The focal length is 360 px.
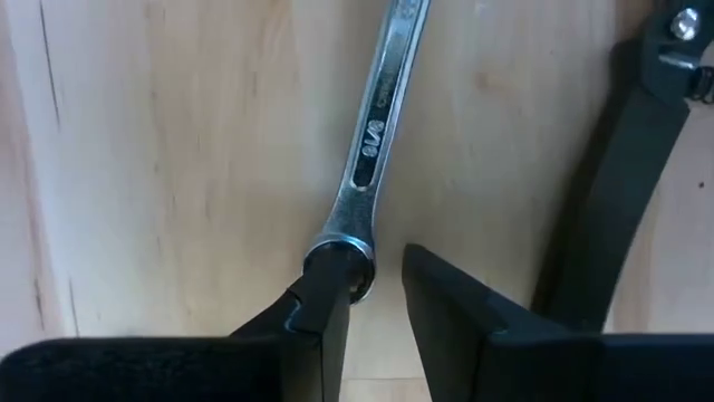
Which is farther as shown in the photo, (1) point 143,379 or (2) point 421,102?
(2) point 421,102

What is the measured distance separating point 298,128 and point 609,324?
9.9 cm

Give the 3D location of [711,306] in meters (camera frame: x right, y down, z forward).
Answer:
(0.094, 0.028, 0.094)

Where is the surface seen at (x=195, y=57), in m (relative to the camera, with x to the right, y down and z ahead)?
(-0.042, -0.037, 0.095)

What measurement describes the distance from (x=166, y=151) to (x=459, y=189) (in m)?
0.080

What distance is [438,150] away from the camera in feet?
0.307

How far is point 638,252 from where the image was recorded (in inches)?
3.68

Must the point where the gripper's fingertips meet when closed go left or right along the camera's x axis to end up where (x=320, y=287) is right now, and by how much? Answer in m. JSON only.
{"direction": "left", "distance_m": 0.018}

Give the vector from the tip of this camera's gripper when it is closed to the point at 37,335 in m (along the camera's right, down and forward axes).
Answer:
(-0.110, 0.025, 0.004)

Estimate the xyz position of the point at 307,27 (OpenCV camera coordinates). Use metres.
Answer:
(-0.012, -0.043, 0.091)

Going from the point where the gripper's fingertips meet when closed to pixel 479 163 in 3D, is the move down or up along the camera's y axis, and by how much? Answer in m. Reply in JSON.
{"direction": "up", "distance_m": 0.027}

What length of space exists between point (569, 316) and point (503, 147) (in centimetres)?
4.8

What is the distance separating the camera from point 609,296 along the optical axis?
3.66 inches

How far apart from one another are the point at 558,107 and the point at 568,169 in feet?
0.051

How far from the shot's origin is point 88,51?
0.097 m

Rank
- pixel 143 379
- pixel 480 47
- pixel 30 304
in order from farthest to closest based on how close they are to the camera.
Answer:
pixel 30 304, pixel 480 47, pixel 143 379

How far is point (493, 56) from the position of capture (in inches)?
3.49

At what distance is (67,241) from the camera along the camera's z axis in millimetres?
107

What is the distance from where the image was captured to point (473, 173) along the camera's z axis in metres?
0.094

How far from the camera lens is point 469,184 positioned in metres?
0.094

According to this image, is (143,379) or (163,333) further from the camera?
(163,333)

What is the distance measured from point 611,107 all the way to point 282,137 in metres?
0.083

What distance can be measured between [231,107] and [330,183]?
3.3 centimetres

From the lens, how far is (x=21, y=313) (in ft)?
0.367

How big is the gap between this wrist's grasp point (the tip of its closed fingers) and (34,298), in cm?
11.0

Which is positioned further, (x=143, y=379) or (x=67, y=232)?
(x=67, y=232)

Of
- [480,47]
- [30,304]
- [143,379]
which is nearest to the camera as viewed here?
[143,379]
